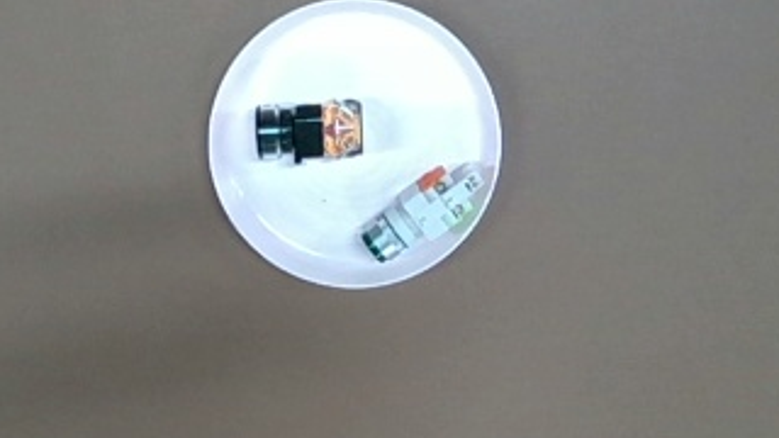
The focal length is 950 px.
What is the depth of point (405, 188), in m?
0.612
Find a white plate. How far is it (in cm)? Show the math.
Location: (373, 52)
Opposite edges: (210, 143), (500, 143)
Apparent size = 500 − 210 = 290 px
Actual size ≈ 18.4 cm
Distance = focal length × actual size ÷ apparent size = 950 × 18.4 ÷ 290 = 60.3 cm
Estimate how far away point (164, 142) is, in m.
0.619
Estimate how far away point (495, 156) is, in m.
0.599
